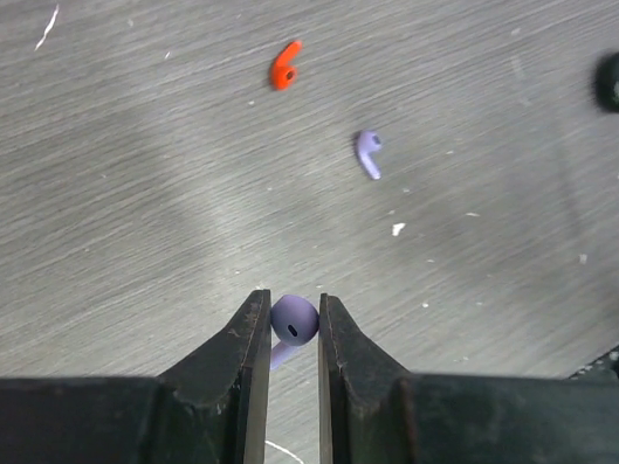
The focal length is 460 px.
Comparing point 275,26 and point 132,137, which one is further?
point 275,26

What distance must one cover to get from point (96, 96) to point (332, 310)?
0.657ft

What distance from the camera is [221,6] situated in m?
0.268

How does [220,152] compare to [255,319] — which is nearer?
[255,319]

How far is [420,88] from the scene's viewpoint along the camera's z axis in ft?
1.050

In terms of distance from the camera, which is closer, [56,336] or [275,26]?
[56,336]

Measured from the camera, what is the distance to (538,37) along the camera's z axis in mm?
351

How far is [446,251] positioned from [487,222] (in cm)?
4.2

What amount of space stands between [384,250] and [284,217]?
0.252 ft

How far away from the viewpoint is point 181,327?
27.8 centimetres

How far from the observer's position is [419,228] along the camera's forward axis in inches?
13.03

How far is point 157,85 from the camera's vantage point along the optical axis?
0.260 meters

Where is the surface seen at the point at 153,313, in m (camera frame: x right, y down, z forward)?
(-0.094, 0.049, 0.271)

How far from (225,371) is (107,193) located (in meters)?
0.206

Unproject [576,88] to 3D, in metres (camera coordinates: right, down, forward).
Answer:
(0.211, -0.114, 0.369)

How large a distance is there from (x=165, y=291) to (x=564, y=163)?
0.321 metres

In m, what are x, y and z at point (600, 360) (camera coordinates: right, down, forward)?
(0.263, 0.116, 0.413)

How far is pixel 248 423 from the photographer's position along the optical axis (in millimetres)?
70

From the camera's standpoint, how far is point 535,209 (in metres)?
0.368

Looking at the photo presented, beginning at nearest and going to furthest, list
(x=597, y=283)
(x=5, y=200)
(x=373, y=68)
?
(x=5, y=200) < (x=373, y=68) < (x=597, y=283)

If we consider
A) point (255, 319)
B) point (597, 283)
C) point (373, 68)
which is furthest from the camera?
point (597, 283)

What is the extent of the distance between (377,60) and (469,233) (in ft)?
0.469

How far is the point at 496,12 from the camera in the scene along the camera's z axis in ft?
1.101
